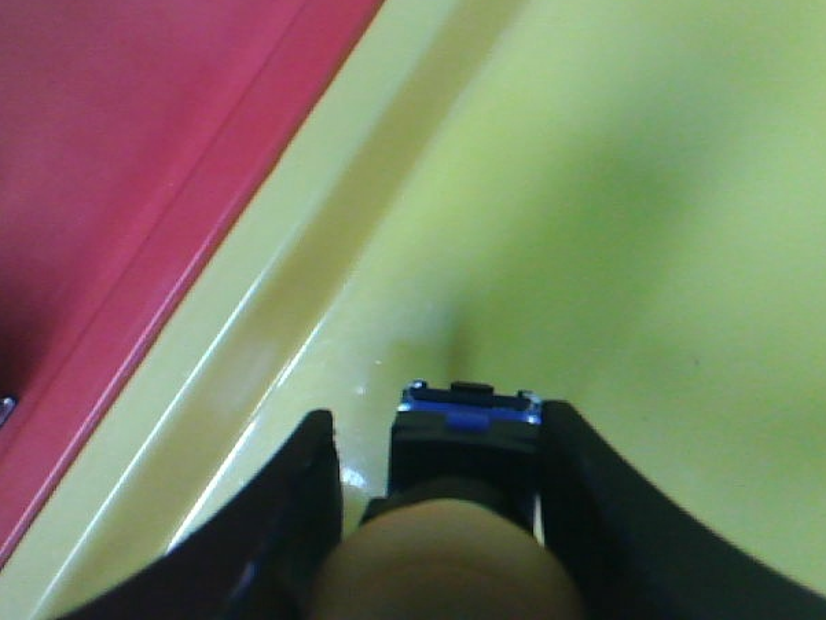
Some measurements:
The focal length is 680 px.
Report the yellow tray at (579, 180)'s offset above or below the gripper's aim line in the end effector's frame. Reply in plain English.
Nudge it 0.029 meters up.

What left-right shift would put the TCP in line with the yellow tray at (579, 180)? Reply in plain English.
It comes to 0.037 meters to the right.

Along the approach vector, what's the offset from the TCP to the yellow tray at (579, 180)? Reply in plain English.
Roughly 0.088 meters ahead of the tips.

